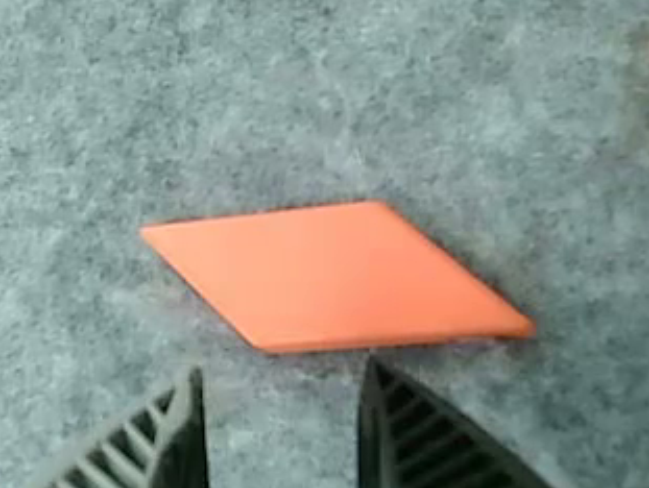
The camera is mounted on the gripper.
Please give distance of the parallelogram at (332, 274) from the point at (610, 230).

about 46 millimetres

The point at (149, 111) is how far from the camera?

about 186 millimetres

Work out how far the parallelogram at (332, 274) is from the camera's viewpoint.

about 158 millimetres

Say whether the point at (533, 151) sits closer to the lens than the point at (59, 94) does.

yes

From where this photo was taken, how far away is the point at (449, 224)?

about 163 millimetres

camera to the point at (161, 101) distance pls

about 186 millimetres

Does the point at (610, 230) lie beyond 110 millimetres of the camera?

yes

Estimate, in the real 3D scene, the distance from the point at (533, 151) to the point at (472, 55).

about 21 millimetres

